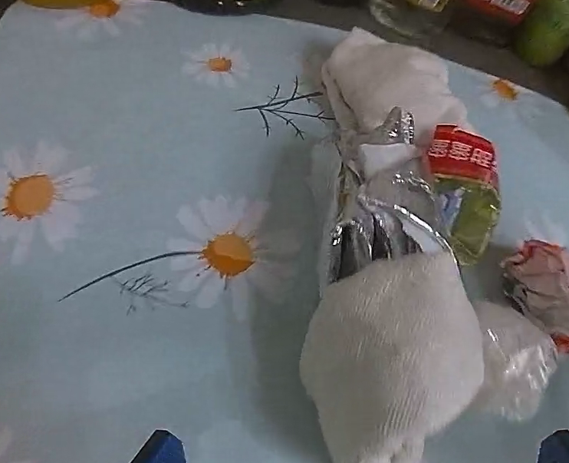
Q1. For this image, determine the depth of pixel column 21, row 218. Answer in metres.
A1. Roughly 0.206 m.

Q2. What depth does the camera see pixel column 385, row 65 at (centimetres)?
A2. About 25.3 cm from the camera.

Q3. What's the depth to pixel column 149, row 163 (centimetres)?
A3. Somewhere near 23.5 cm.

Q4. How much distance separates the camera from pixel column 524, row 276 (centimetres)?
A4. Around 21.9 cm.

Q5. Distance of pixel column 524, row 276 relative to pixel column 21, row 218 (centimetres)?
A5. approx 25.3 cm

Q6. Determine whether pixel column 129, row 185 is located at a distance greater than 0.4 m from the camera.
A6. no

